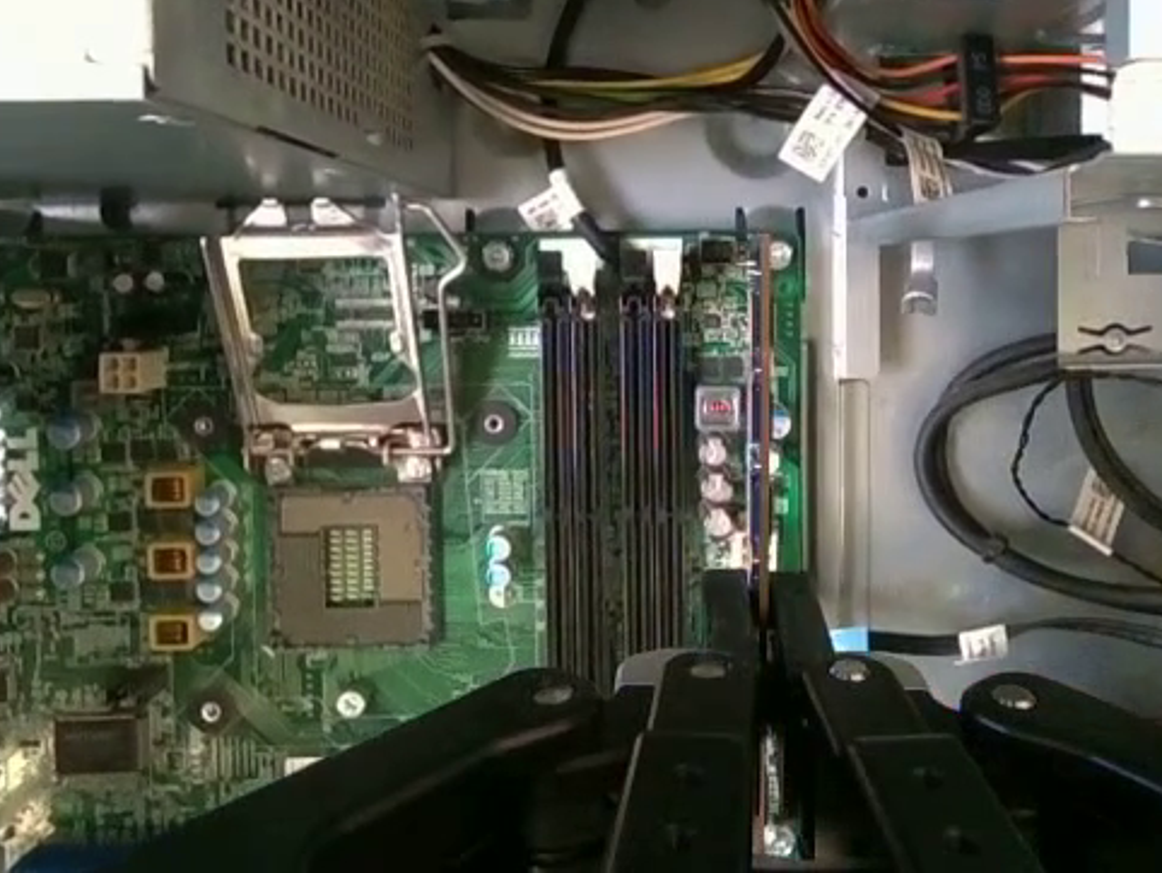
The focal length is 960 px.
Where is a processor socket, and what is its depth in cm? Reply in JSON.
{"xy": [350, 548], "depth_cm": 24.5}
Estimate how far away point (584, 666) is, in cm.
24.4
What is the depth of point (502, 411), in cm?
24.7
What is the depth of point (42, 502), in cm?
24.2
